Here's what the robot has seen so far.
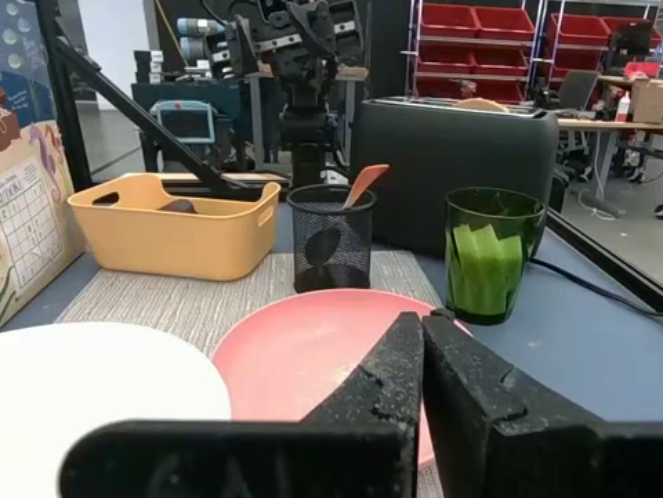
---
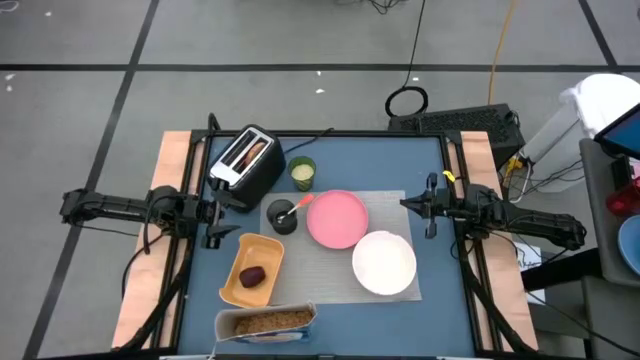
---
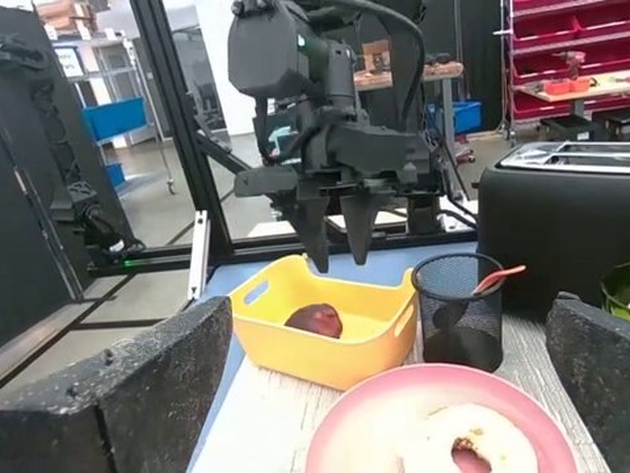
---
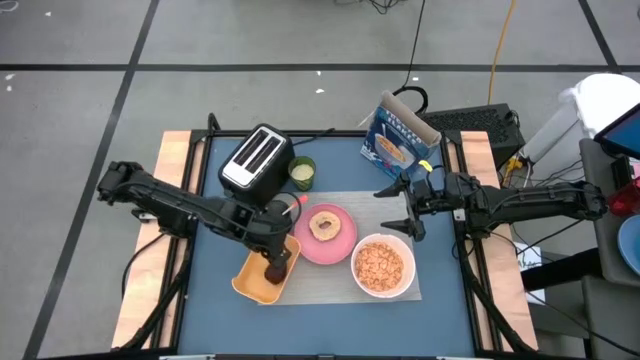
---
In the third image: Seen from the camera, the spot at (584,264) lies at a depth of 379 mm.
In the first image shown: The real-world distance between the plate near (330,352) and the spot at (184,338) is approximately 157 mm.
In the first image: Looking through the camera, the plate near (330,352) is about 381 mm away.
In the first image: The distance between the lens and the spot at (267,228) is 561 mm.
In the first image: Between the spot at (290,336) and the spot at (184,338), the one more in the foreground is the spot at (290,336).
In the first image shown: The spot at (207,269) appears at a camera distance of 535 mm.
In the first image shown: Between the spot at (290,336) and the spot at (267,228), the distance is 209 mm.
